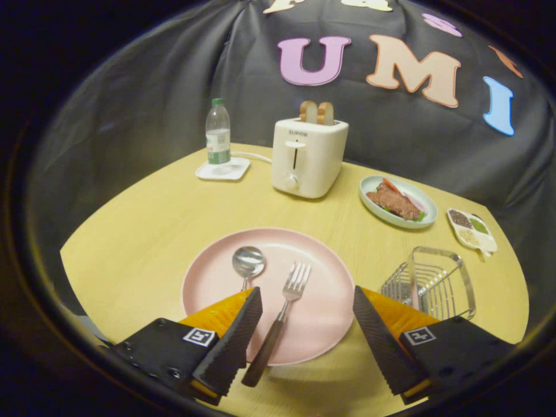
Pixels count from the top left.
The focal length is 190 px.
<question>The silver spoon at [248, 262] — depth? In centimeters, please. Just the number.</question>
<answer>24.7</answer>
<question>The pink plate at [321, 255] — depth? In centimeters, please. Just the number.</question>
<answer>25.1</answer>
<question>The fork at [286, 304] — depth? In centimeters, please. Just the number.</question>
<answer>20.0</answer>
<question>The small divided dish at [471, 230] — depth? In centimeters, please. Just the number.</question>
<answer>26.9</answer>
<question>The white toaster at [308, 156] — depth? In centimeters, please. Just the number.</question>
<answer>33.5</answer>
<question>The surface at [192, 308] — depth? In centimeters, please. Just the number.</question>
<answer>17.7</answer>
